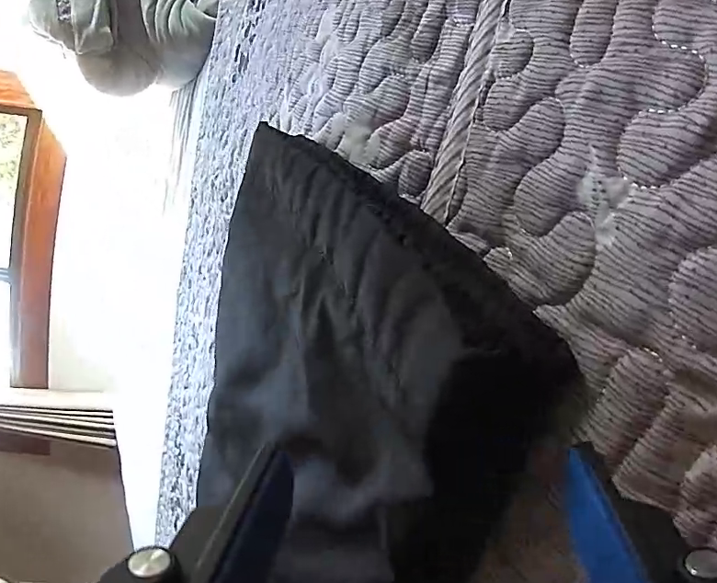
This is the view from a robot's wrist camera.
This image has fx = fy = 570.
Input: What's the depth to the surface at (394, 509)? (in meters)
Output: 0.147 m
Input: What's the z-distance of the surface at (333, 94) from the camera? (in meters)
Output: 0.262 m
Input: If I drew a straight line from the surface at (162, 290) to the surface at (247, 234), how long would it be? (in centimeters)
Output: 91.7 cm
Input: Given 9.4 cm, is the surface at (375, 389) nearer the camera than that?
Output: nope
